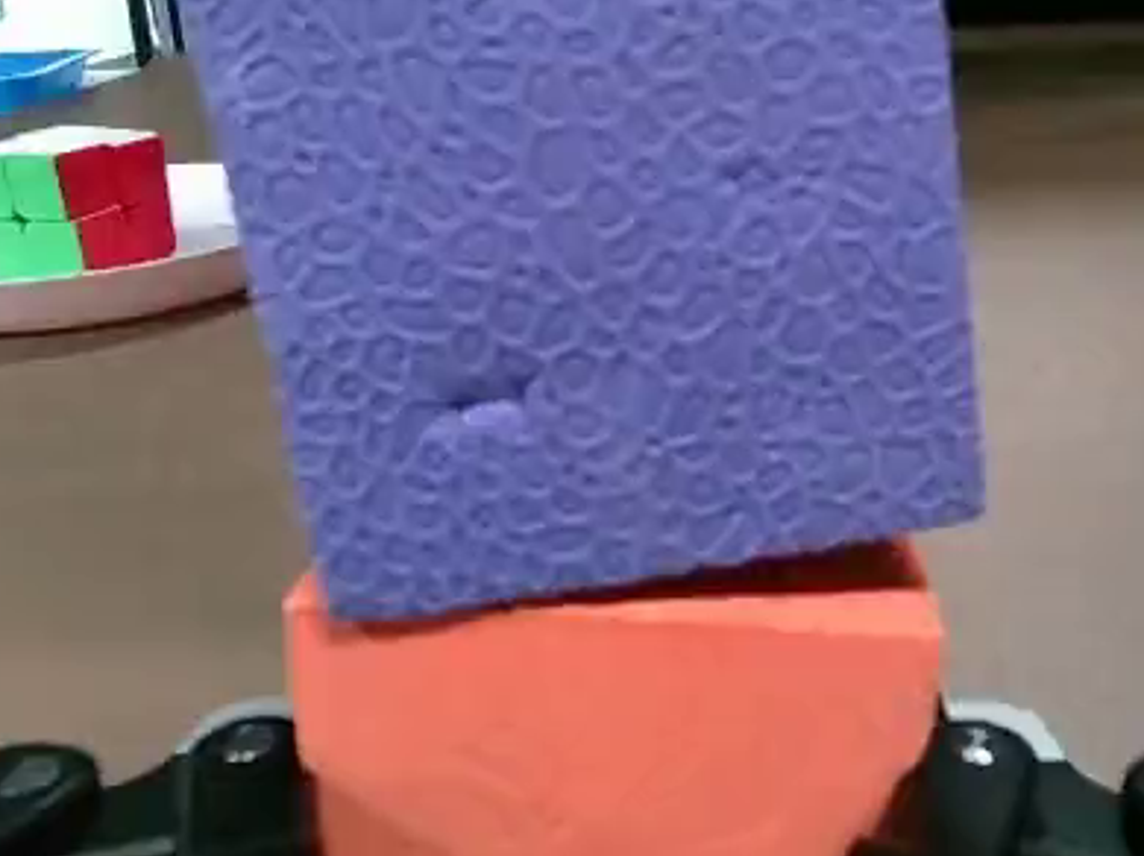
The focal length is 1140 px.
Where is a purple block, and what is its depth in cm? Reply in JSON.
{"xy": [591, 145], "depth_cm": 8.6}
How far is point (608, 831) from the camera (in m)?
0.101
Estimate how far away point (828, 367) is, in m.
0.092
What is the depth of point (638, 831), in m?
0.101
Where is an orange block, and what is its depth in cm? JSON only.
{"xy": [655, 766], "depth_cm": 9.9}
